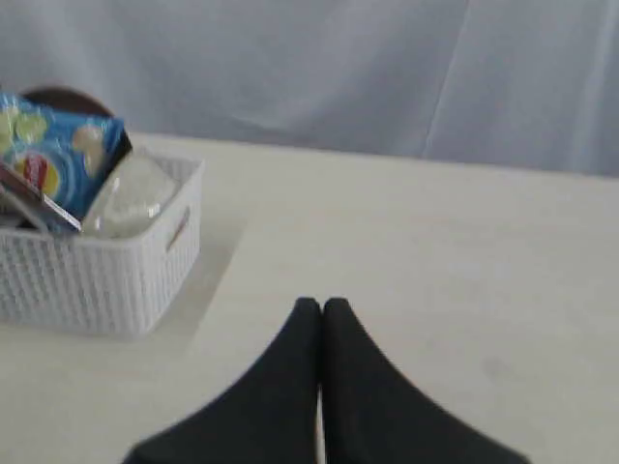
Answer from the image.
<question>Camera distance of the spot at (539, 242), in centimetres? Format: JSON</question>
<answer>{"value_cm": 50.9}</answer>
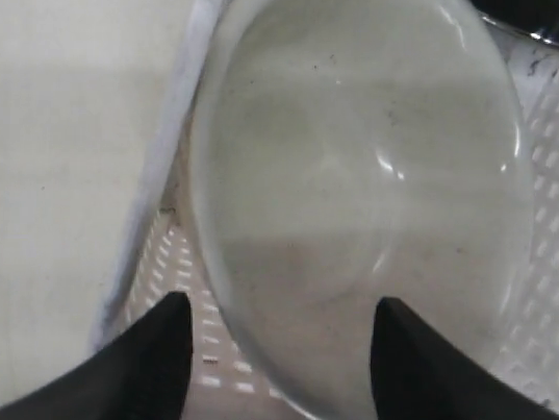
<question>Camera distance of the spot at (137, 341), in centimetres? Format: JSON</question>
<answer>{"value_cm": 9.1}</answer>
